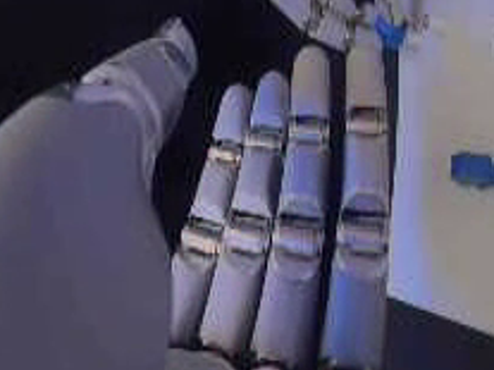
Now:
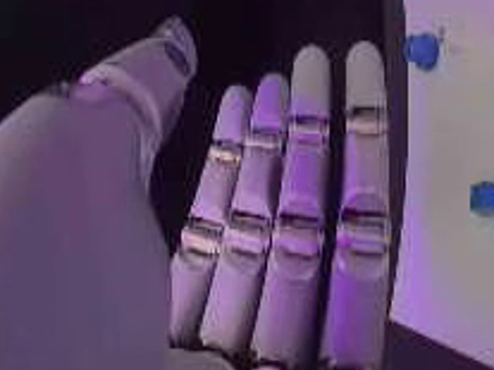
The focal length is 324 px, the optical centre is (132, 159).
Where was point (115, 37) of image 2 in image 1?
[116, 29]
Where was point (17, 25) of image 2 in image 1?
[19, 18]
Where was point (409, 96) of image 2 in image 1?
[399, 82]
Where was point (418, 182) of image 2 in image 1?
[407, 163]
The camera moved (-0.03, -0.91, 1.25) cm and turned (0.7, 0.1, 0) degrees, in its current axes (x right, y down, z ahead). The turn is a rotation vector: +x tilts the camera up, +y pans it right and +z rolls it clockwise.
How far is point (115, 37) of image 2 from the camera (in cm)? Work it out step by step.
In image 1: (116, 29)
Lens distortion: too large to triangulate
Depth: about 64.3 cm
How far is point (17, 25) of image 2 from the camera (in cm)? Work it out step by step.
In image 1: (19, 18)
Lens distortion: too large to triangulate
Depth: about 74.2 cm
